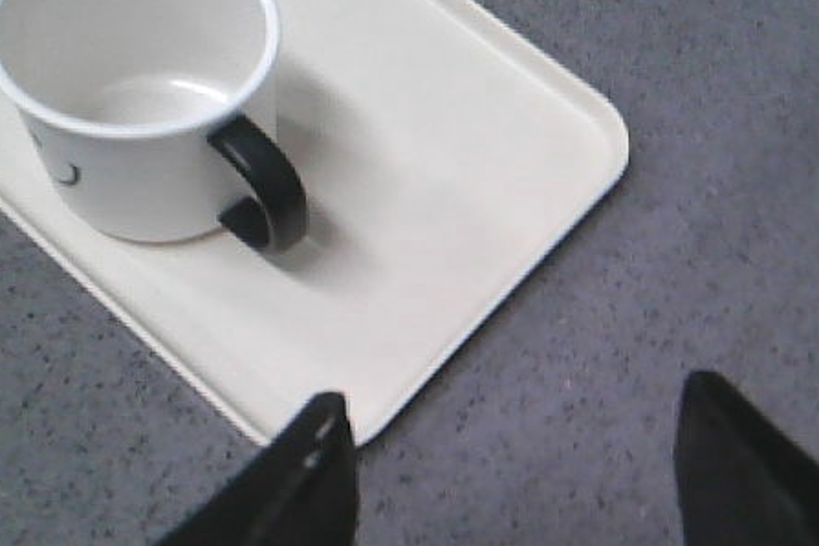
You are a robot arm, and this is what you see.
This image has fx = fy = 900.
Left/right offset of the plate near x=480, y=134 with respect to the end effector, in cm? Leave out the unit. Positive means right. -1.8
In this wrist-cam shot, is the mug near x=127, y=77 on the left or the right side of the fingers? left
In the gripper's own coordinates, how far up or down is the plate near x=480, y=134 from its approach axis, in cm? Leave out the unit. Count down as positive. 4.5
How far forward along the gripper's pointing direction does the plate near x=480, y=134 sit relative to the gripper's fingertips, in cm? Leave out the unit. 30.2
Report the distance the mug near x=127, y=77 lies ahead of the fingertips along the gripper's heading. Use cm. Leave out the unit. 27.7
